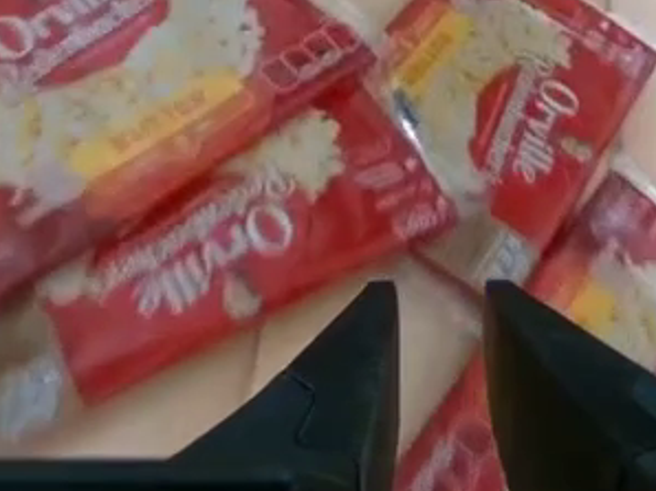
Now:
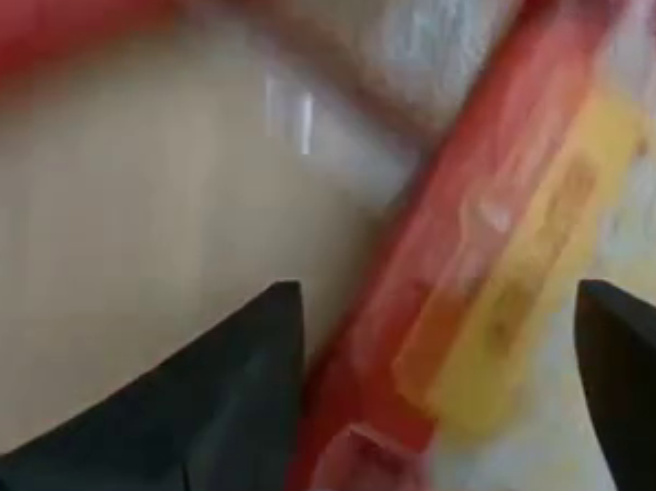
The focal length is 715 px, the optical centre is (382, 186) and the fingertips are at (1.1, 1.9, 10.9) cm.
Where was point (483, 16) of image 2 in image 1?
[524, 262]
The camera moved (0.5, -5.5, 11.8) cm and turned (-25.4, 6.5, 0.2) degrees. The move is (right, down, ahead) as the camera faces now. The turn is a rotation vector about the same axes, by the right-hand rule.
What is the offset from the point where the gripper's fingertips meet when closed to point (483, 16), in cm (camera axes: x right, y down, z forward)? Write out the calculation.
In image 1: (524, 262)
Lens distortion: small
Corrected for the turn = (524, 262) rotated by (25.4, -6.5, -0.2) degrees = (445, -64)
Shift in y = -64 - 16 = -80 px
Pixels from centre = -64 - 186 = -250 px
Depth = (focal length × move down - pixels from centre × move ahead) / shift = (715 × (-5.5) - (-250) × 11.8) / (-80) = (-3932.5 - (-2950)) / (-80) = -982.5 / (-80) = 12.3 cm
Right of the camera = (x - centre x) × depth / focal length = (483 - 382) × 12.3 / 715 = 1.7 cm
Down from the camera = (y - centre y) × depth / focal length = (16 - 186) × 12.3 / 715 = -2.9 cm
From the fingertips = (right, down, depth) - fingertips = (1.7, -2.9, 12.3) - (1.1, 1.9, 10.9) = (0.6, -4.8, 1.4) cm
If I closed now, would that point be between the fingertips? no
